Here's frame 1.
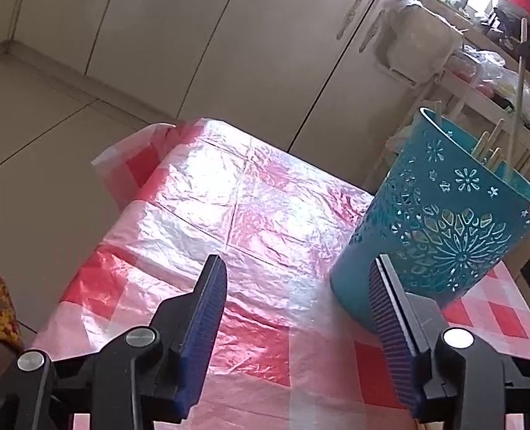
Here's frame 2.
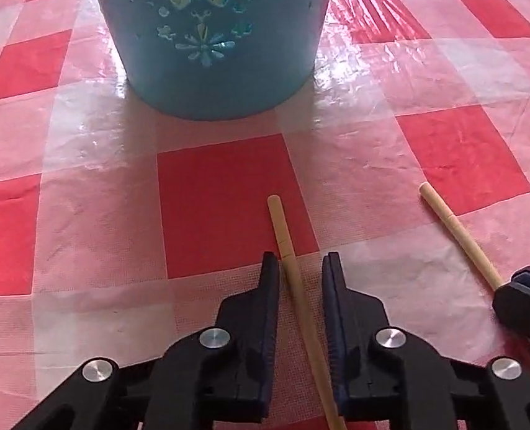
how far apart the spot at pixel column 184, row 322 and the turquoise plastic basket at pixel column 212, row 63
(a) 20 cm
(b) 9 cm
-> b
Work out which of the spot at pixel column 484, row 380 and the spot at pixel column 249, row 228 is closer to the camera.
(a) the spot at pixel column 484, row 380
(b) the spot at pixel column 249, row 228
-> a
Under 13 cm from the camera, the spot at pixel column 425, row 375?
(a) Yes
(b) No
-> a
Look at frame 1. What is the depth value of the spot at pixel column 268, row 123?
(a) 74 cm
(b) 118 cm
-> b
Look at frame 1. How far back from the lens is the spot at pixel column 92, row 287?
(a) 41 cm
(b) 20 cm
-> b
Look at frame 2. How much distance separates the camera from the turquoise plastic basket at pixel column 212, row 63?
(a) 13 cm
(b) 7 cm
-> a
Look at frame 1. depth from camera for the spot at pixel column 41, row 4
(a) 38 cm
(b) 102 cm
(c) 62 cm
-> b
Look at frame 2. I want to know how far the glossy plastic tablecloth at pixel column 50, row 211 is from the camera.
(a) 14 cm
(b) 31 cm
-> a
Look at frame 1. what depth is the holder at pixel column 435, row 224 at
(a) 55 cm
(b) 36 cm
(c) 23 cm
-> c
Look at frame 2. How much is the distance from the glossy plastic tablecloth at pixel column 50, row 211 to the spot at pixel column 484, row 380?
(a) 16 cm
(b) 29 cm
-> a
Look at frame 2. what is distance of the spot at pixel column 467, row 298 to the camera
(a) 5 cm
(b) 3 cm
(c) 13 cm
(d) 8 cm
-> c
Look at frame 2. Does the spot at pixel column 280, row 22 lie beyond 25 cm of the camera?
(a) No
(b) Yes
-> a
